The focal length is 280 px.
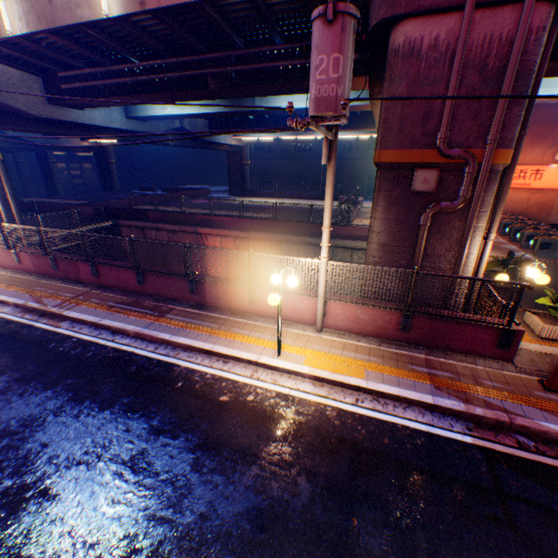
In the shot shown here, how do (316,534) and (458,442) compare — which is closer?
(316,534)

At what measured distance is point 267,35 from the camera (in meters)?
10.9

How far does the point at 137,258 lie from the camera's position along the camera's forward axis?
9.95 metres

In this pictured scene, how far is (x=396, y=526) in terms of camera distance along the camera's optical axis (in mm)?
4098

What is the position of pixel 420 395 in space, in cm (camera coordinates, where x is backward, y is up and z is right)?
(-617, -257, 313)

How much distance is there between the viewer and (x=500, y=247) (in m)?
17.1

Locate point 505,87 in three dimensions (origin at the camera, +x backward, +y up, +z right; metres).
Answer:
(-6.26, 4.30, 5.08)

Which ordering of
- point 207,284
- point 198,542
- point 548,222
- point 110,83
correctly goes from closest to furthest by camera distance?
1. point 198,542
2. point 207,284
3. point 110,83
4. point 548,222

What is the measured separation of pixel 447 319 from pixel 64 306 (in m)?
12.2

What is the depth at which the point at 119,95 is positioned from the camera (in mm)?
14305

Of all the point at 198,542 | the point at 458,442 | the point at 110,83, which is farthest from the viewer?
the point at 110,83

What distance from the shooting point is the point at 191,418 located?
5.79m

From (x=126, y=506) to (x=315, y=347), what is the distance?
508 cm

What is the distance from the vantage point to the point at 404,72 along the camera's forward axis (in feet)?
22.9

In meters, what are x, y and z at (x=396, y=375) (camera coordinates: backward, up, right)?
(-6.74, -2.33, 2.83)

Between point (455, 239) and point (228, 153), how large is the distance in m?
39.2

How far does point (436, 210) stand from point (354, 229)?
10.3m

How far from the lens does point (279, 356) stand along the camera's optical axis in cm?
739

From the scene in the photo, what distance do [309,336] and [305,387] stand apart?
189 centimetres

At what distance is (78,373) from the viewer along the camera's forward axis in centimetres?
699

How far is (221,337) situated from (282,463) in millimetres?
3956

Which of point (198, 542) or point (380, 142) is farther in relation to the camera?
point (380, 142)
